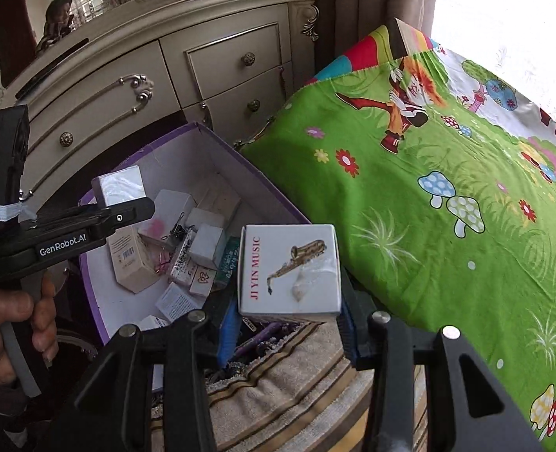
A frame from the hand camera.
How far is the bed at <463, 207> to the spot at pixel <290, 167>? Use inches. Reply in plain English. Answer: Somewhere around 8.2 inches.
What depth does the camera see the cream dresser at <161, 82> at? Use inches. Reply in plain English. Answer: Around 13.0 inches.
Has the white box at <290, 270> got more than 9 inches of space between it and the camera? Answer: nope
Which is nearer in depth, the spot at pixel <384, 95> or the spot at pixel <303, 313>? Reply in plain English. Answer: The spot at pixel <303, 313> is closest.
